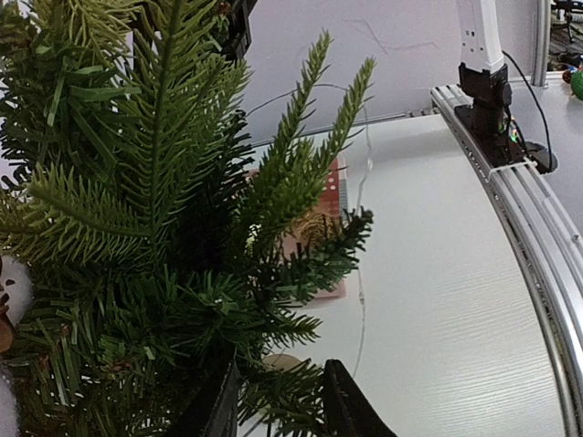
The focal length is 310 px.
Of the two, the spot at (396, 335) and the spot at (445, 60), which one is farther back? spot at (445, 60)
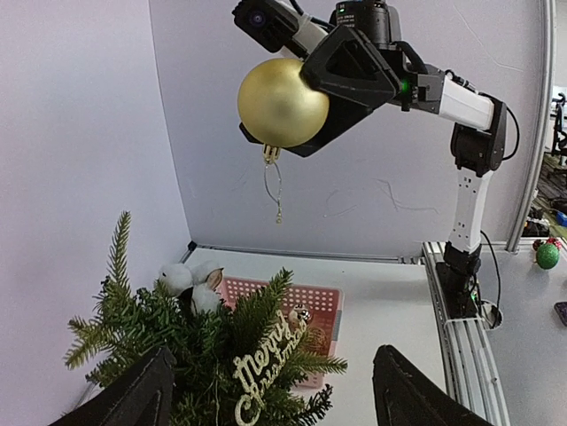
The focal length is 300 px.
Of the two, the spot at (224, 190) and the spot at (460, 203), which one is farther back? spot at (224, 190)
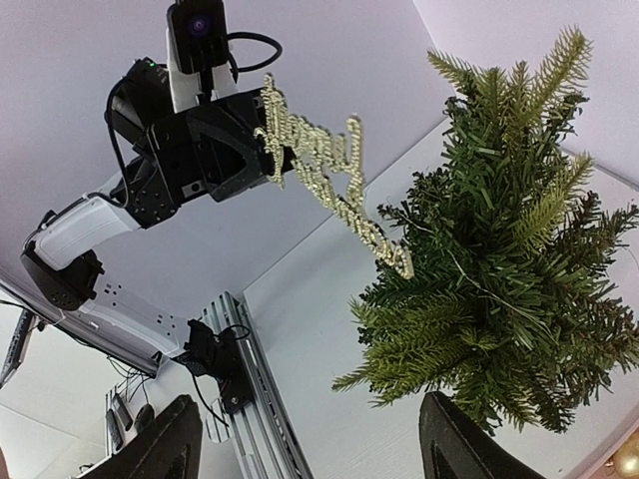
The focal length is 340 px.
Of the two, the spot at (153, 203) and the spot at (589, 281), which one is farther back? spot at (153, 203)
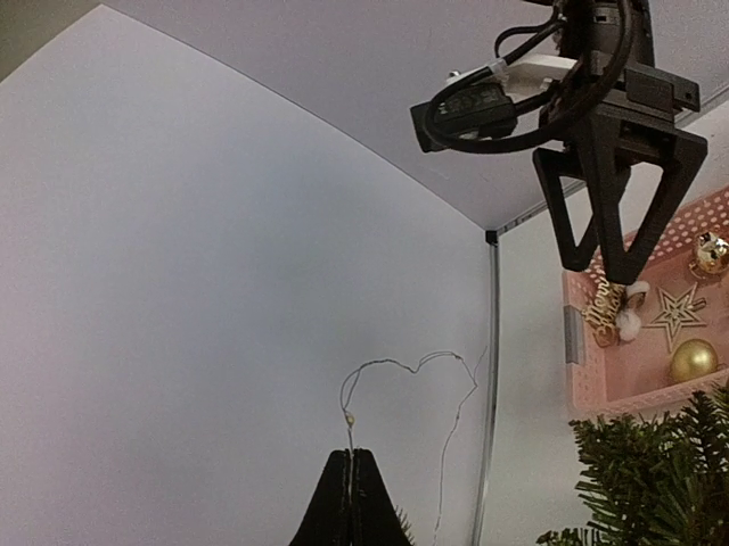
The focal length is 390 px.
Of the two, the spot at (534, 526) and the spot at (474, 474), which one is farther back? spot at (474, 474)
